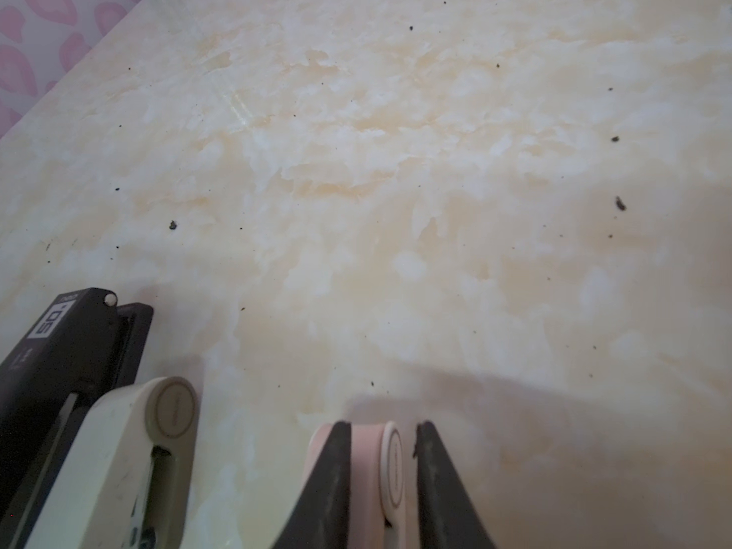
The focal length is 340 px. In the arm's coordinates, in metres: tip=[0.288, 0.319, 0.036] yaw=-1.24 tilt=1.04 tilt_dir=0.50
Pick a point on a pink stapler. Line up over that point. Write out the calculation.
Pink stapler: at (370, 468)
Going straight down, the gripper lands at: (378, 441)
Gap right in the picture ≈ 0.000 m
Gap up in the picture ≈ -0.006 m
Picture right, in the arm's axes = (cos(yaw), sin(yaw)) = (cos(-1.24), sin(-1.24)) = (0.325, -0.946)
Picture up, in the arm's axes = (-sin(yaw), cos(yaw)) = (0.946, 0.325)
Move = gap right × picture right + gap up × picture up = 0.000 × (0.325, -0.946) + (-0.006) × (0.946, 0.325) = (-0.006, -0.002) m
Goal = tip + move = (0.288, 0.319) + (-0.006, -0.002) = (0.282, 0.317) m
Distance to move = √((-0.006)² + (-0.002)²) = 0.006 m
Lined up before moving (within 0.02 m)? 0.006 < 0.02, so yes
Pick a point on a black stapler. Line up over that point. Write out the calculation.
Black stapler: at (37, 391)
Going straight down, the gripper lands at: (378, 441)
Gap right in the picture ≈ -0.143 m
Gap up in the picture ≈ 0.020 m
Picture right, in the arm's axes = (cos(yaw), sin(yaw)) = (cos(-1.24), sin(-1.24)) = (0.325, -0.946)
Picture up, in the arm's axes = (-sin(yaw), cos(yaw)) = (0.946, 0.325)
Move = gap right × picture right + gap up × picture up = -0.143 × (0.325, -0.946) + 0.020 × (0.946, 0.325) = (-0.028, 0.142) m
Goal = tip + move = (0.288, 0.319) + (-0.028, 0.142) = (0.260, 0.461) m
Distance to move = √((-0.028)² + 0.142²) = 0.145 m
Lined up before moving (within 0.02 m)? 0.145 ≥ 0.02, so no
